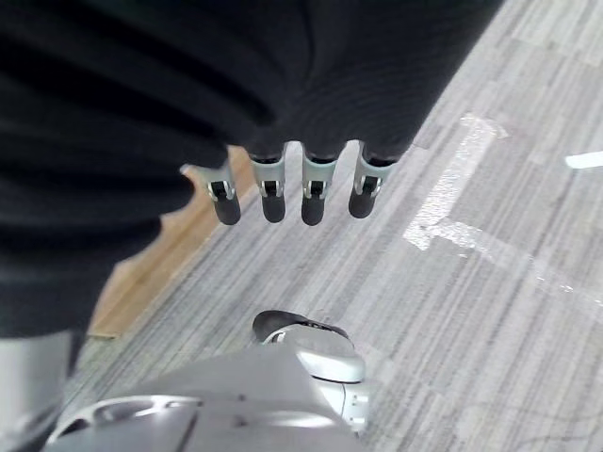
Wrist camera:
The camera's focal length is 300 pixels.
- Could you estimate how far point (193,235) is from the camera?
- 656 millimeters
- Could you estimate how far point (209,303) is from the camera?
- 603 millimeters
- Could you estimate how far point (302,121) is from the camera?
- 92 millimeters
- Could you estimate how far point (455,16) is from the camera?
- 63 millimeters
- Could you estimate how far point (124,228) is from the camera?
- 64 millimeters
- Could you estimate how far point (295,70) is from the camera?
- 66 millimeters
